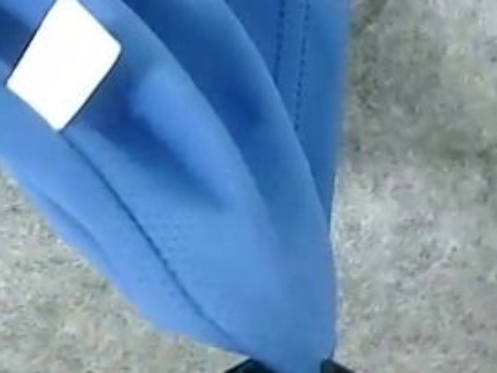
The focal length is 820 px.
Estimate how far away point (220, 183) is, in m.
0.143
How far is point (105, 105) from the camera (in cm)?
15.6
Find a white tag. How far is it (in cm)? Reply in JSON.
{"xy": [70, 53], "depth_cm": 15.8}
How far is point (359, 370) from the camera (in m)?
0.258
